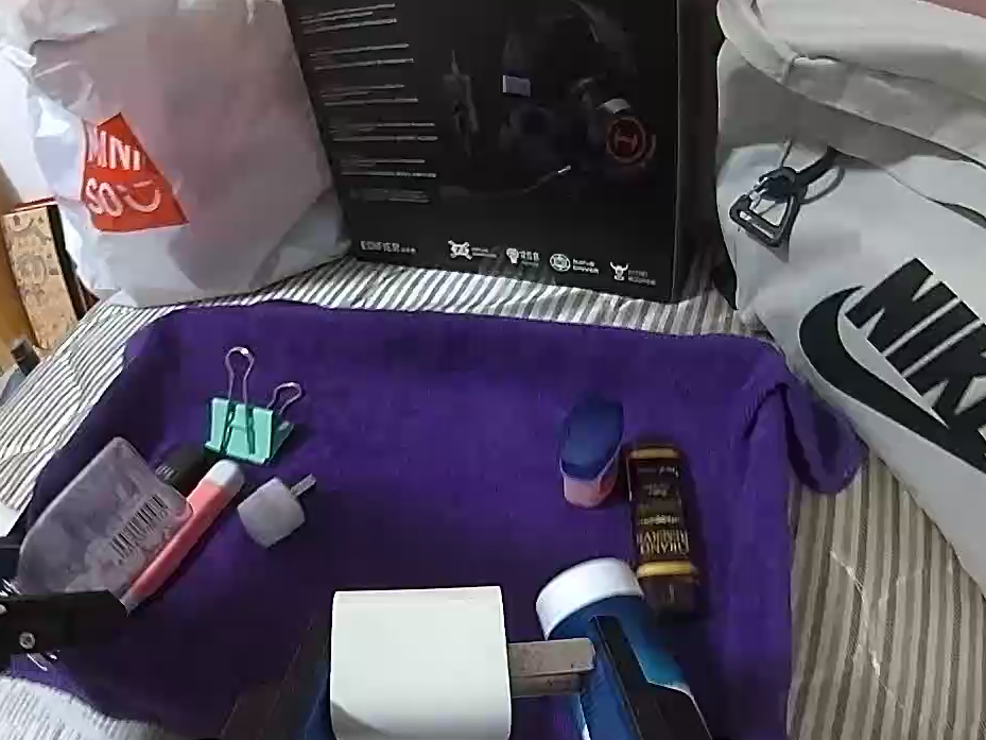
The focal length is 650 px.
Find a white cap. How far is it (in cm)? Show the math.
Position in the image: (597, 580)
Opposite edges: (537, 612), (632, 570)
Size in pixels = √((632 − 537)² + (612 − 570)²) = 104 px
Actual size ≈ 3.4 cm
Depth = focal length × actual size / size in pixels = 650 × 3.4 / 104 = 21.2 cm
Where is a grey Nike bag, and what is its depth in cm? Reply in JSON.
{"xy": [962, 302], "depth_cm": 17.8}
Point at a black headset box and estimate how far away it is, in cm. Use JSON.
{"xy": [490, 34], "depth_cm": 26.4}
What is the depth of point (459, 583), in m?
0.249
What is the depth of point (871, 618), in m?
0.214
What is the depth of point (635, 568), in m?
0.235
